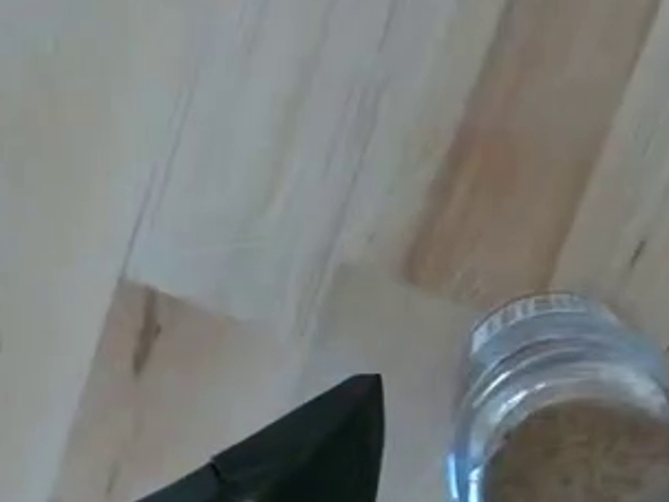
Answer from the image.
The camera depth at pixel (76,184) is 0.165 m.
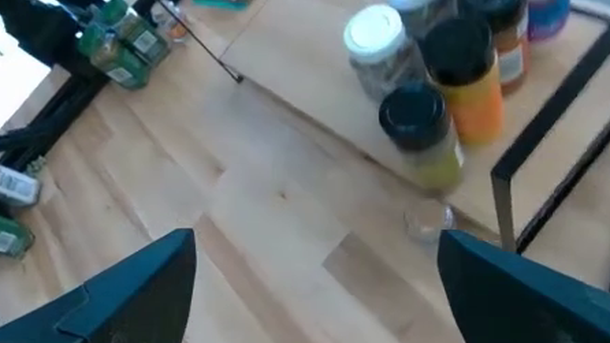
The camera depth at pixel (80,142) is 0.703 m.
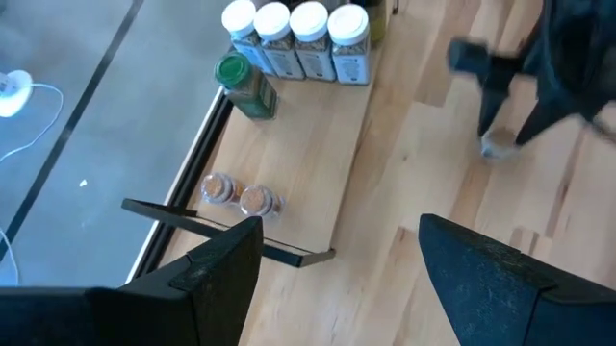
The camera depth at pixel (569,144) is 0.397 m.
